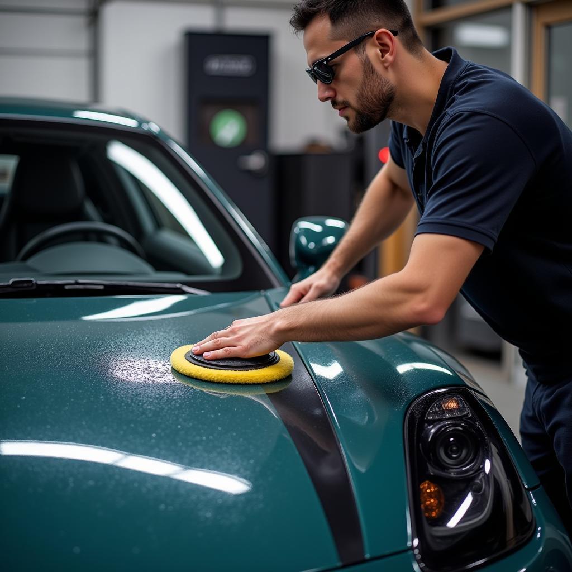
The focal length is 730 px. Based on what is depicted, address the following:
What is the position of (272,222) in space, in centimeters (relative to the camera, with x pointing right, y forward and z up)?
(-14, 779, 68)

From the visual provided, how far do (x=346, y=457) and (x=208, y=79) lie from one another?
6.87 meters

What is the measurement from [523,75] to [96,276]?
342cm

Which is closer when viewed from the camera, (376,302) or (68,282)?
(376,302)

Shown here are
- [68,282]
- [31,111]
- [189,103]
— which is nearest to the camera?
[68,282]

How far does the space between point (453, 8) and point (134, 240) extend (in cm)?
365

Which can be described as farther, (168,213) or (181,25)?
(181,25)

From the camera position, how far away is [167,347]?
139cm

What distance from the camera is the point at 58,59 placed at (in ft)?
25.0

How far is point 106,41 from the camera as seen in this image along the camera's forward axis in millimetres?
7496

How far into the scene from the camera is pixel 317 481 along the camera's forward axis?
1048 mm

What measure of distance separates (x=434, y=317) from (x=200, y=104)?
6.72m

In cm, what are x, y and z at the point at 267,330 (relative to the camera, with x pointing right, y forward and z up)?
(-3, 132, -8)

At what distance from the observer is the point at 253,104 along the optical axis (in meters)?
7.73

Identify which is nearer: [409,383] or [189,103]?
[409,383]

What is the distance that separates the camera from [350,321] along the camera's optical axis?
1259 millimetres

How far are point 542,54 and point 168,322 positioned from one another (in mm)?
3700

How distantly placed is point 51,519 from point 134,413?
224 mm

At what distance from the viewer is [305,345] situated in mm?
1505

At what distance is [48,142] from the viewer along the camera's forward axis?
2102 millimetres

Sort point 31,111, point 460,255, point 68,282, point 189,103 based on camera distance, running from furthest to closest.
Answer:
point 189,103, point 31,111, point 68,282, point 460,255

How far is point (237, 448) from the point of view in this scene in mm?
1063

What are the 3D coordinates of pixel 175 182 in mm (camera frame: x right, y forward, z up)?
(-321, 2113, 299)
